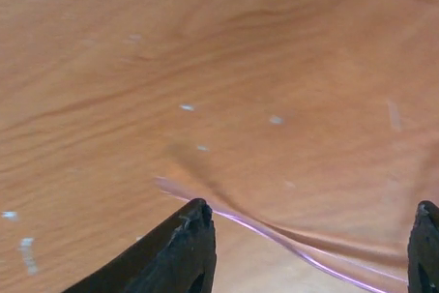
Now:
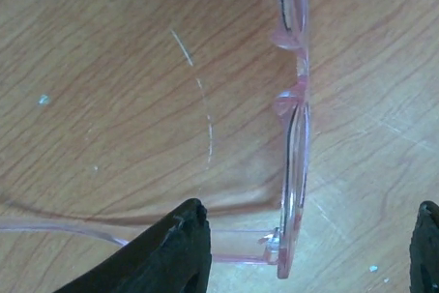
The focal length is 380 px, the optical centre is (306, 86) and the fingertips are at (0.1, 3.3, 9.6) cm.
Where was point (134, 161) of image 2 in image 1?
[323, 190]
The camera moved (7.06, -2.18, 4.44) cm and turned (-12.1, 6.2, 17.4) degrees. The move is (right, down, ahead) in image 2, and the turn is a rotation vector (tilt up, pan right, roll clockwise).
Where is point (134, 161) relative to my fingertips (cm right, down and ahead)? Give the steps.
Same point in image 1: (323, 190)
Lens distortion: small
With the camera's turn undone = (323, 190) rotated by (12.1, -6.2, -17.4) degrees = (300, 105)
Shift in x = 300 - 134 = 166 px
Pixels from centre = 300 - 306 = -6 px
Depth = (focal length * move right - pixels from centre * move ahead) / shift = (380 * 7.06 - (-6) * 4.44) / 166 = (2682.8 - (-26.64)) / 166 = 2709.44 / 166 = 16.3 cm
Right of the camera = (x - centre x) * depth / focal length = (134 - 306) * 16.3 / 380 = -7.4 cm
Down from the camera = (y - centre y) * depth / focal length = (161 - 86) * 16.3 / 380 = 3.2 cm
Offset = (right, down, depth) - fingertips = (-7.4, 3.2, 16.3) - (0.1, 3.3, 9.6) = (-7.5, -0.1, 6.7) cm
Between the fingers? no
